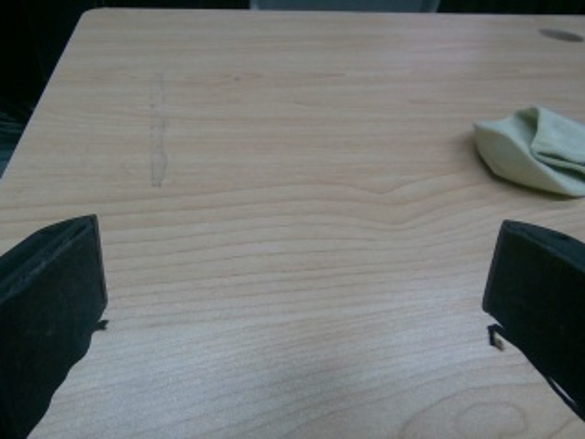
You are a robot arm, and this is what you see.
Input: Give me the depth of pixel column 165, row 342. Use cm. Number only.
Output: 13.9
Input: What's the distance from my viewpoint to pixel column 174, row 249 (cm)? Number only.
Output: 17.4
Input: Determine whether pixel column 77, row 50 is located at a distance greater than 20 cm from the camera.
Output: Yes
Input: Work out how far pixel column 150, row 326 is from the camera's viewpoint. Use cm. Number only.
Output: 14.3
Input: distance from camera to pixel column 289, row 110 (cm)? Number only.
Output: 28.8
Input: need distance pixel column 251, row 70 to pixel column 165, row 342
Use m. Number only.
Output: 0.266
